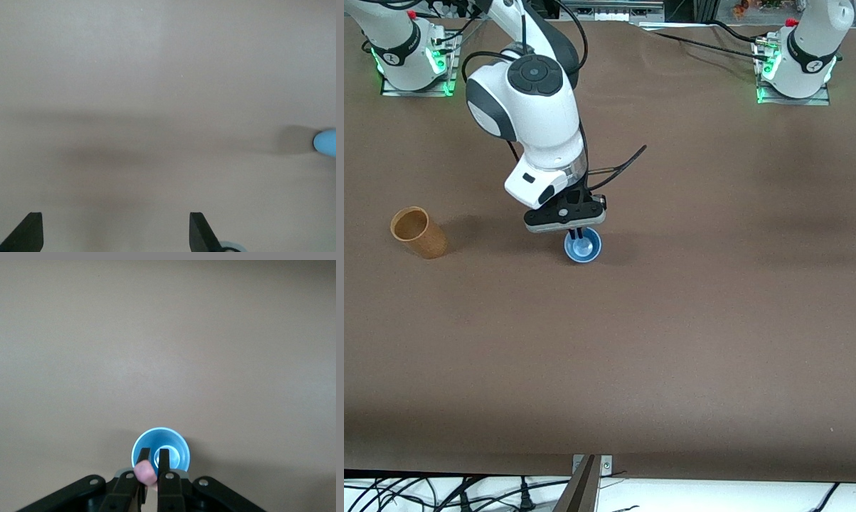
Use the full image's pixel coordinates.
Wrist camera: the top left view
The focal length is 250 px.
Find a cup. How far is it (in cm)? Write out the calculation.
Pixel: (325, 141)
Endpoints: (324, 130), (324, 154)
Apparent size = 154 - 130 = 24 px
Physical size ≈ 6.0 cm
Distance = focal length × physical size / apparent size = 250 × 6.0 / 24 = 62.5 cm
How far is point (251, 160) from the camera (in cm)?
63.8
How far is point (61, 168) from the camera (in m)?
0.59
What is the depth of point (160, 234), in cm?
67.1
